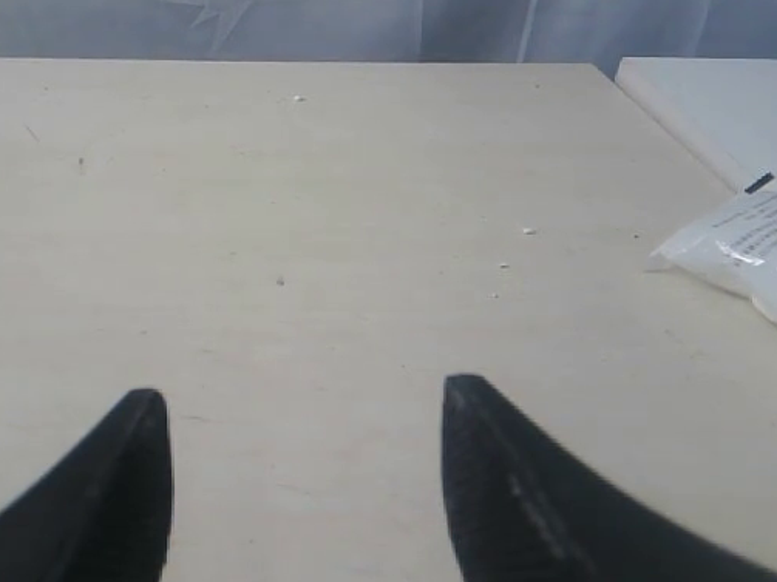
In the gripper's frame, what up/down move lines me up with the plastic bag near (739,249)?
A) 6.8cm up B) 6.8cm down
B)
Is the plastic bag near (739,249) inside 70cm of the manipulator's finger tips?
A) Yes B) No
A)
